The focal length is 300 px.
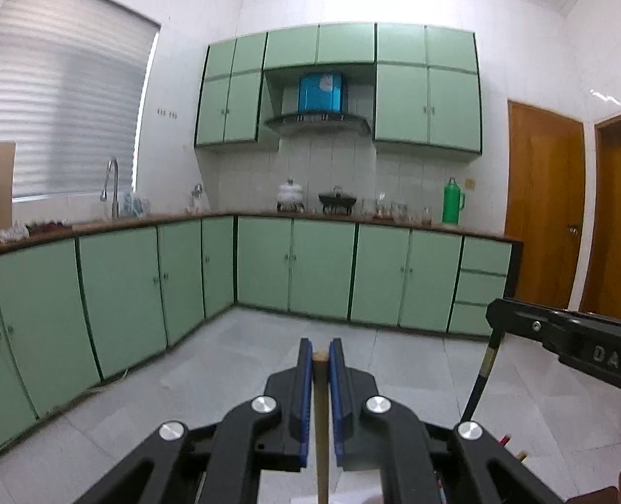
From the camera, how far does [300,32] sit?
1955 millimetres

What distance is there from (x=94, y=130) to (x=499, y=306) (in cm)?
209.5

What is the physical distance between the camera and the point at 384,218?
2021mm

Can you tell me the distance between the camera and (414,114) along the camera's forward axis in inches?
72.29

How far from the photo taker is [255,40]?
6.797 feet

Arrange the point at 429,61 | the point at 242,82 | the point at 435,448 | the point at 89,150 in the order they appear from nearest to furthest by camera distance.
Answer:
1. the point at 435,448
2. the point at 89,150
3. the point at 429,61
4. the point at 242,82

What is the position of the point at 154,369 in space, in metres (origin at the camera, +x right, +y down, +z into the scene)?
(-0.844, 0.613, 1.345)

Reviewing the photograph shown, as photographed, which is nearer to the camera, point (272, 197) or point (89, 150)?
point (89, 150)

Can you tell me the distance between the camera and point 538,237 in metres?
2.061

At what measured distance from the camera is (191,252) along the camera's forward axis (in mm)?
1748

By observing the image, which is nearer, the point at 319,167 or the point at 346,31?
the point at 346,31

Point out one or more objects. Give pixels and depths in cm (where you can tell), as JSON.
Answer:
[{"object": "range hood", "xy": [318, 121], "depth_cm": 204.7}, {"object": "green thermos", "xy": [452, 201], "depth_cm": 182.9}, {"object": "faucet", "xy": [115, 203], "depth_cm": 152.8}, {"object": "window", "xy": [58, 100]}]

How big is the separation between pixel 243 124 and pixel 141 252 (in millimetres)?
1407

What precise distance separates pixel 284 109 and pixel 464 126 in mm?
1599

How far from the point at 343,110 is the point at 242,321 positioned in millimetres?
1866

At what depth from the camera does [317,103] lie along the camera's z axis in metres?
2.169

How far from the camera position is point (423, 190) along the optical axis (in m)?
2.326

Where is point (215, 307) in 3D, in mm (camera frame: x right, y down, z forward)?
(-695, 400, 2067)
